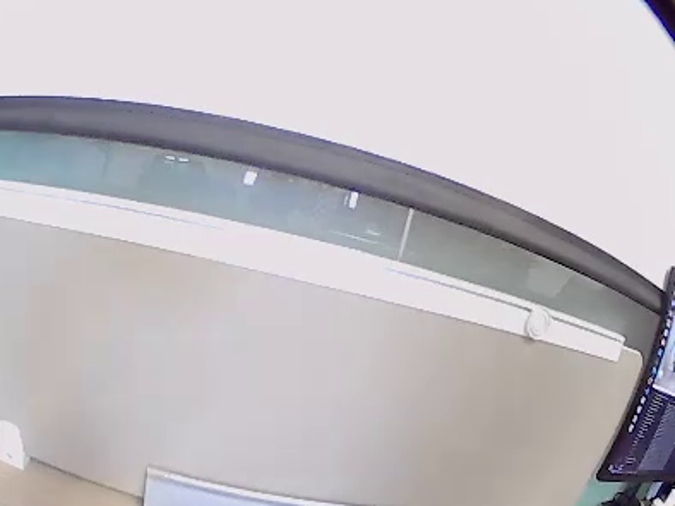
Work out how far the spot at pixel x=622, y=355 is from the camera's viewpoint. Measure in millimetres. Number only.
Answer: 517
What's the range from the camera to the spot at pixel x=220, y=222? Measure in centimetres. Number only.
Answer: 42.6
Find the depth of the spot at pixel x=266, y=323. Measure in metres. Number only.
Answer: 0.443
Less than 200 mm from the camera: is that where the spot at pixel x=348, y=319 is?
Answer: no
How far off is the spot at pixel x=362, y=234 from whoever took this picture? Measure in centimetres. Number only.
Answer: 47.3
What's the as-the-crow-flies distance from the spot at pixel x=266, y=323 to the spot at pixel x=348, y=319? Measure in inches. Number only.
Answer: 3.0
